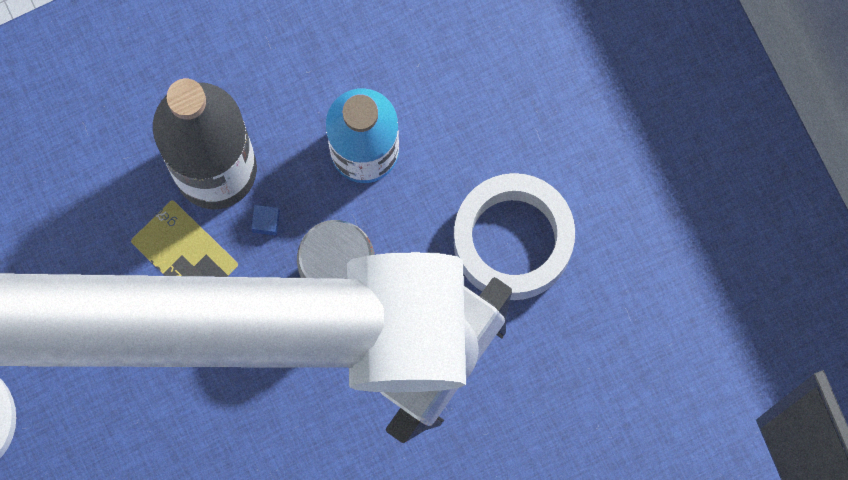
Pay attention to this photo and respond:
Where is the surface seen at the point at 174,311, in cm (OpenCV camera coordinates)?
(-16.4, 4.7, 175.7)

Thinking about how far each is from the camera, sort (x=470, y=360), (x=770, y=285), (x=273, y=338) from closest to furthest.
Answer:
(x=273, y=338)
(x=470, y=360)
(x=770, y=285)

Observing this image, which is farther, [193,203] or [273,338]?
[193,203]

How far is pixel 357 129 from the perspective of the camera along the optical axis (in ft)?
7.430

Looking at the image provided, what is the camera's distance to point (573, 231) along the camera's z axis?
236.3 centimetres

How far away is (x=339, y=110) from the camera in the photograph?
7.528ft

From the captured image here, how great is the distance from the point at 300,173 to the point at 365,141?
0.147 metres

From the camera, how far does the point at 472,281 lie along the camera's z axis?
239.0 centimetres

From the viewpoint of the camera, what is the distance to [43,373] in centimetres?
239.1

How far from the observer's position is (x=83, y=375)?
7.845 feet

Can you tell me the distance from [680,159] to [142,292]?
2.604 ft

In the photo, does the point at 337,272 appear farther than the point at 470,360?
Yes

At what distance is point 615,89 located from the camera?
2.433m

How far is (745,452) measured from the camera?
237.9 cm

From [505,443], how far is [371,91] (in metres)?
0.339

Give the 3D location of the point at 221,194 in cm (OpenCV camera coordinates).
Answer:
(-17.8, -4.0, 235.0)

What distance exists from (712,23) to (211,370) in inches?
21.88

